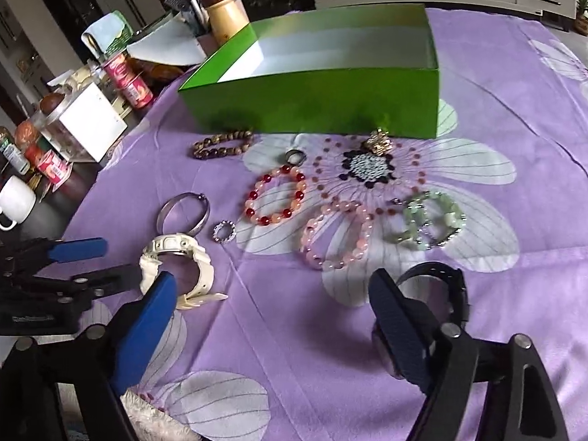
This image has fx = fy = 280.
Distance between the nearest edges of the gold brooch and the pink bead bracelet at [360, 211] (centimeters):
5
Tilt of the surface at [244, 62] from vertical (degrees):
2
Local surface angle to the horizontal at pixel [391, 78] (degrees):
89
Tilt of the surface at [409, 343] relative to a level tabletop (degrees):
65
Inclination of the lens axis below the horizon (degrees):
53
